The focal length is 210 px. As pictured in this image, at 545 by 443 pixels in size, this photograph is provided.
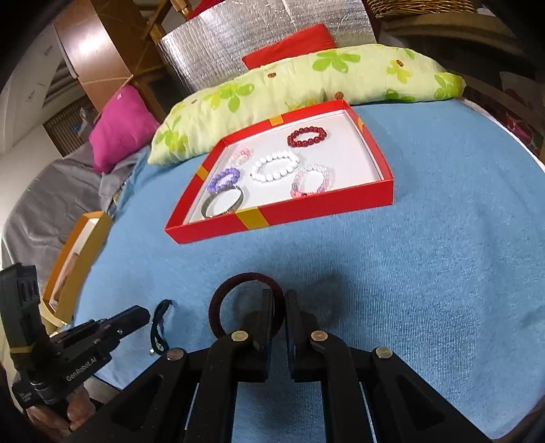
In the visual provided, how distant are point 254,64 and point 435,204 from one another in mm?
973

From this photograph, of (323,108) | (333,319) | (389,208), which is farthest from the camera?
(323,108)

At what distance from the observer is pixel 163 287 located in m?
0.230

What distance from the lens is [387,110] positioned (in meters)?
0.298

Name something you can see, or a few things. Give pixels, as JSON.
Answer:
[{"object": "dark red band", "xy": [238, 281]}]

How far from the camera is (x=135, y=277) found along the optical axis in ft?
0.887

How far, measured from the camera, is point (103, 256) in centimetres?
40.1

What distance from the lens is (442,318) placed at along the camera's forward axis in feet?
0.334

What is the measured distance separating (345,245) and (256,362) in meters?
0.128

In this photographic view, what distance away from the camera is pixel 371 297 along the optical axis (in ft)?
0.443

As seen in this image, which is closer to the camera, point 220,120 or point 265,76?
point 265,76

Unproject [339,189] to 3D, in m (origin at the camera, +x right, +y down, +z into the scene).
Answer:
(0.054, -0.043, 0.170)

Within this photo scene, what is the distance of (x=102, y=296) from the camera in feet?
0.964

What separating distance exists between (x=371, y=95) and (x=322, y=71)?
0.108 metres

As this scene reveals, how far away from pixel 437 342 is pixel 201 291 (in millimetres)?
211

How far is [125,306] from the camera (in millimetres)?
241

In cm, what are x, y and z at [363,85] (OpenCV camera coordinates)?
(16.7, -29.7, 29.5)

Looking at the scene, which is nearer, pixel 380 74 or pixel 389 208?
pixel 389 208
